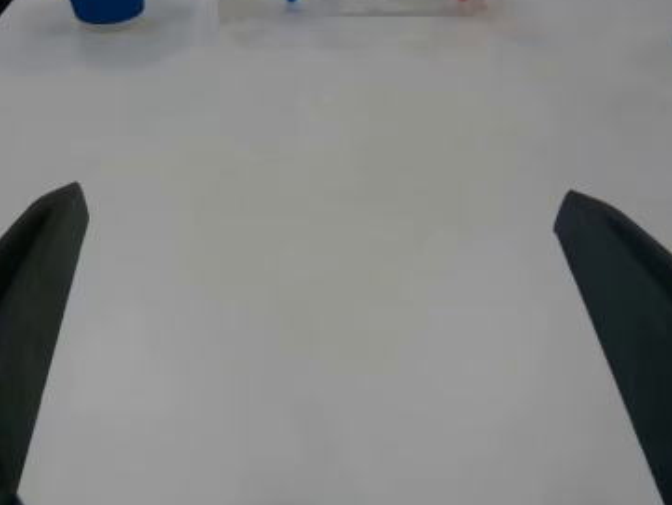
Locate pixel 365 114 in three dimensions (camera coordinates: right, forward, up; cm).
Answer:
(1.9, 40.5, 9.3)

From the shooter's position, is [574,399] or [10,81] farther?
[10,81]

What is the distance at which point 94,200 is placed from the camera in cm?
32.8

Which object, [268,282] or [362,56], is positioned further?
[362,56]

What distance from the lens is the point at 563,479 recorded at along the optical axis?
236 mm

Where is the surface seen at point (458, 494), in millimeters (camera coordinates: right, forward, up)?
(44, 229, -88)

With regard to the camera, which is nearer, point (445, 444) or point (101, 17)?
point (445, 444)

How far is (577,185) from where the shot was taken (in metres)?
0.362

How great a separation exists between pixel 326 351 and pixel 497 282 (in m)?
0.095

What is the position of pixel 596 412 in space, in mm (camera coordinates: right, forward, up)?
(104, 258, -64)

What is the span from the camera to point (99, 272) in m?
0.290

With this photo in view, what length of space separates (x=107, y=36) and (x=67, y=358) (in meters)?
0.319

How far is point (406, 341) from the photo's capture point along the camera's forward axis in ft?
0.904

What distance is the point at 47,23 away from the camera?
481 millimetres

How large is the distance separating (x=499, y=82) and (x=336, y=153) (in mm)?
149

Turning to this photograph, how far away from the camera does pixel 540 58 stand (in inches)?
18.56

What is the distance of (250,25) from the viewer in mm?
493

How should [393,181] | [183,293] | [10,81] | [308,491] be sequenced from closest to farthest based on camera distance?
[308,491] → [183,293] → [393,181] → [10,81]

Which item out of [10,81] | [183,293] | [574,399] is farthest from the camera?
[10,81]

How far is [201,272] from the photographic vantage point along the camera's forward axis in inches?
11.63

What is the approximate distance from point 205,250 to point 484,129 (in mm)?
203

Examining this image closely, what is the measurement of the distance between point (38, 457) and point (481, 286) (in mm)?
211

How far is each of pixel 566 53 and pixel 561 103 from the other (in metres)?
0.077
